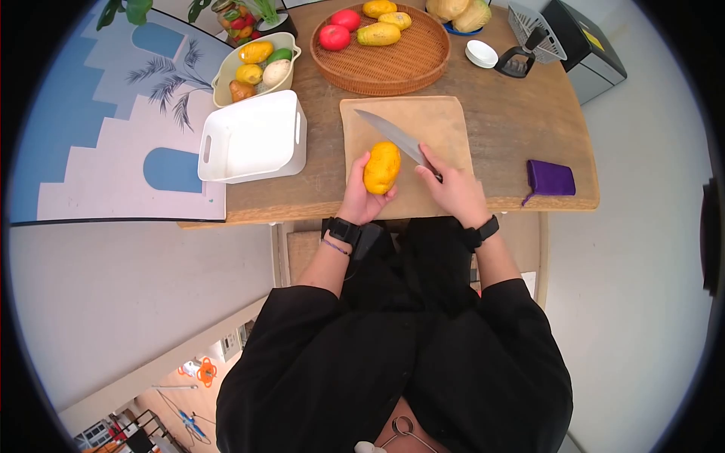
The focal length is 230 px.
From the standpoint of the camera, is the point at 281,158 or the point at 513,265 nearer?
the point at 513,265

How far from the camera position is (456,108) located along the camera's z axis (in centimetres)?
42.7

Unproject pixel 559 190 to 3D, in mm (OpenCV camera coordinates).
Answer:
(475, -115, 409)

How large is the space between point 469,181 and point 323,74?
430mm

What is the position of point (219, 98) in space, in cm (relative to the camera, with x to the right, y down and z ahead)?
(-36.7, -35.1, 42.0)

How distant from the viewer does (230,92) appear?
42.7cm

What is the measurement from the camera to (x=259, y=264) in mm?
1066

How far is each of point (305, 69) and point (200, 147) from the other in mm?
330

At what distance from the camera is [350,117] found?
0.447 meters

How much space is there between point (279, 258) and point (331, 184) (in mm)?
977

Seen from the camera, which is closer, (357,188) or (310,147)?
(357,188)

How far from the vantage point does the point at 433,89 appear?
45.7 cm

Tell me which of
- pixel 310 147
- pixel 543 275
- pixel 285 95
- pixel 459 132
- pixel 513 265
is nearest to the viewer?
pixel 513 265

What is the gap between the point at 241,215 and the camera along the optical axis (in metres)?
0.499

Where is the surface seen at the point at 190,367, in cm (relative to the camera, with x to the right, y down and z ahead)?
(-81.8, 61.1, 72.4)

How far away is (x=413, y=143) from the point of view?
393mm

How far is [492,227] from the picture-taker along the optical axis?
1.077 ft

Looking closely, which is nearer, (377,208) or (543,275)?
(377,208)

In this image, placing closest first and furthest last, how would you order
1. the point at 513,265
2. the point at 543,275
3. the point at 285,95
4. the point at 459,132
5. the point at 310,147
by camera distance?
the point at 513,265 < the point at 285,95 < the point at 459,132 < the point at 310,147 < the point at 543,275

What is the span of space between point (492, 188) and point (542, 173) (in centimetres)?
14.5

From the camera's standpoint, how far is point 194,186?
0.413 metres

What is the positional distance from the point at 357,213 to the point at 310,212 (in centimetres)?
13.5

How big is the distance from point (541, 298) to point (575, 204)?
3.615 feet
